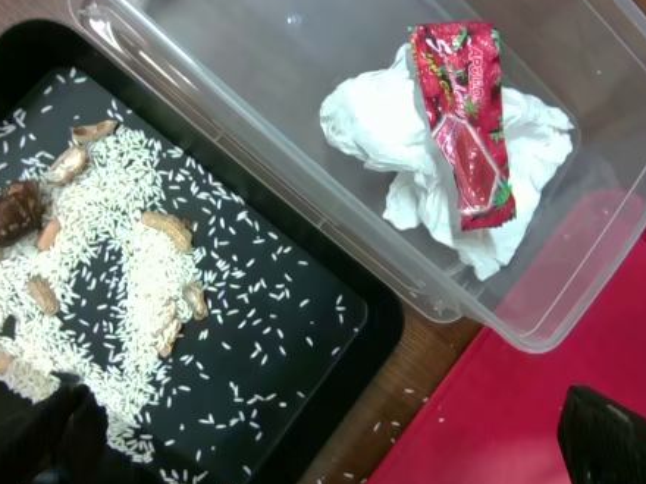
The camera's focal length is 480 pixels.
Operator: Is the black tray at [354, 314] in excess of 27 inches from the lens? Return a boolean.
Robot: false
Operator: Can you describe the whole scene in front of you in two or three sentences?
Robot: A black tray on a brown wooden surface holds scattered white rice, several peanut shells and a dark brown object at the left edge. Next to it is a clear plastic tub containing a crumpled white tissue and a red wrapper with strawberry pictures. A bright red flat item lies at the lower right, and some grains of rice have spilled onto the wood.
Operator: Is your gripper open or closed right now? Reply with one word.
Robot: Open
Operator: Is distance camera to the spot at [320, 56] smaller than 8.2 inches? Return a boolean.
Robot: false
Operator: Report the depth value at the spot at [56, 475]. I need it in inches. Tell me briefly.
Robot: The spot at [56, 475] sits 3.3 inches from the camera.
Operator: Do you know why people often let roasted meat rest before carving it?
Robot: Resting helps the meat hold on to more of its juices when it is cut.
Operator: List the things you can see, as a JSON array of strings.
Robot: ["black tray", "white rice", "peanut shells", "dark brown object", "clear plastic tub", "crumpled white tissue", "red wrapper", "red flat item", "brown wooden surface", "gripper fingers"]
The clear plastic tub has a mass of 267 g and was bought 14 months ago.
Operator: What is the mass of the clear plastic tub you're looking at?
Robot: It is 267 g.
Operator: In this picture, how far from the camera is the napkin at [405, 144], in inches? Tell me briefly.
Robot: The camera sees the napkin at [405, 144] at a depth of 11.2 inches.
